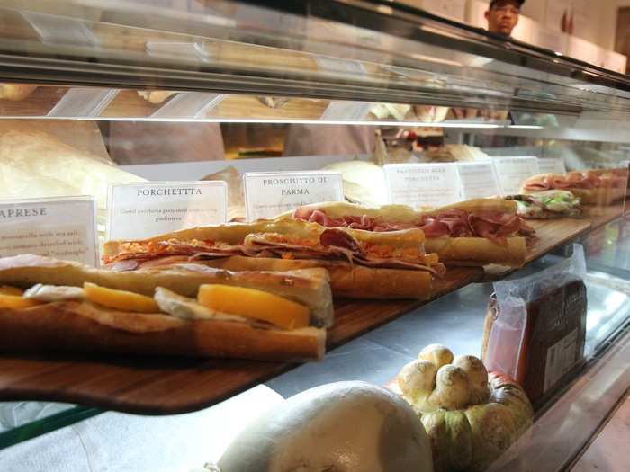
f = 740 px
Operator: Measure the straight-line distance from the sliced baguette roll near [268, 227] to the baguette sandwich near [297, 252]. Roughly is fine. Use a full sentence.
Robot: Measured point to point, the sliced baguette roll near [268, 227] and the baguette sandwich near [297, 252] are 0.05 m apart.
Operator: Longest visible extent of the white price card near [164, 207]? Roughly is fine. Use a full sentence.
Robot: End to end, the white price card near [164, 207] spans about 0.09 m.
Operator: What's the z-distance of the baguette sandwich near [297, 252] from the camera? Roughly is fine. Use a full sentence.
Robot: The distance between the lens and the baguette sandwich near [297, 252] is 0.51 m.
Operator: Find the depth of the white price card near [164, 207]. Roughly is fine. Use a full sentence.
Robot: The camera sees the white price card near [164, 207] at a depth of 0.57 m.
